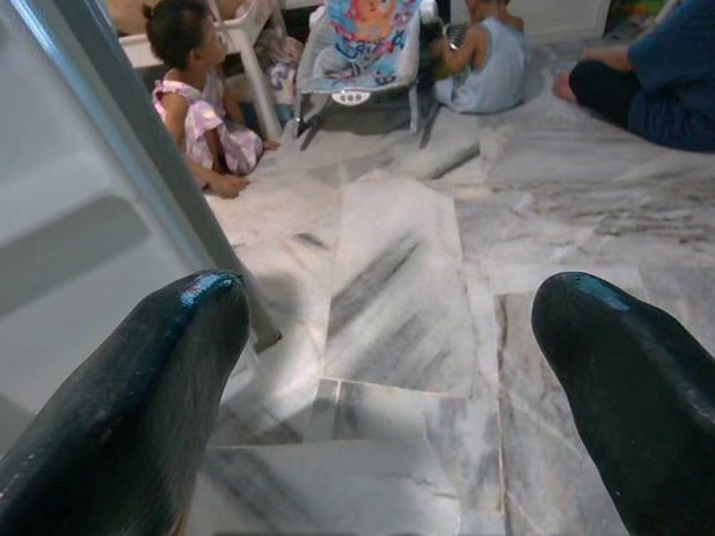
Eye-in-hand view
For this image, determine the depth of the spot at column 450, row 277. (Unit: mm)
1087 millimetres.
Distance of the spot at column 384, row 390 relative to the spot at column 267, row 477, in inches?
10.5 inches.
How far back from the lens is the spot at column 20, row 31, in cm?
30.7 centimetres.
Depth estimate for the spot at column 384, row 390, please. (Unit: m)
0.927 metres.
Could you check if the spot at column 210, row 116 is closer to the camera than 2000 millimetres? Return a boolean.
True
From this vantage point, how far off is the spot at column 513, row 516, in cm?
74.9 centimetres.
